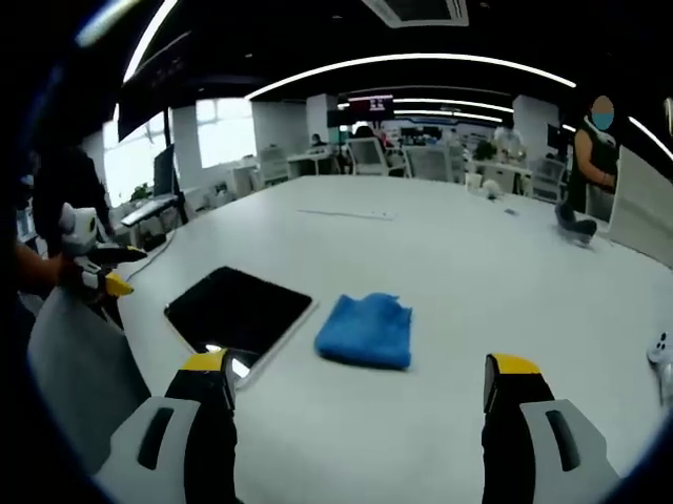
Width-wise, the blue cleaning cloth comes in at 0.093 metres.
